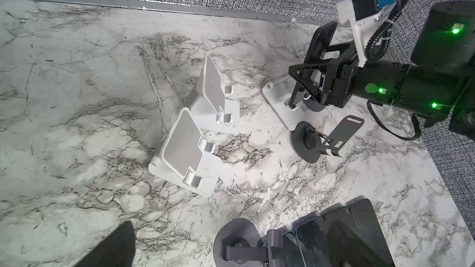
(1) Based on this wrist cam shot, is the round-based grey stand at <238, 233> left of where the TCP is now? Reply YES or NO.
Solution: NO
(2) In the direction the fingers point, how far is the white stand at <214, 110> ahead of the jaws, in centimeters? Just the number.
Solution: 20.7
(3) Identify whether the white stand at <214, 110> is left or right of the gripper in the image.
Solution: left
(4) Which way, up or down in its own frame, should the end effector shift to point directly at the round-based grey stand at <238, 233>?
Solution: down
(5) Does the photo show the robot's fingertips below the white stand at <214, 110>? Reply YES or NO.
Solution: YES
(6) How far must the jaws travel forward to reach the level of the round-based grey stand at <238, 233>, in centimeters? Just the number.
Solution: 15.5
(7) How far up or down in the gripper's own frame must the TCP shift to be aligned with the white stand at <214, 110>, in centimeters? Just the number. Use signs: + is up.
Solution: -3.7
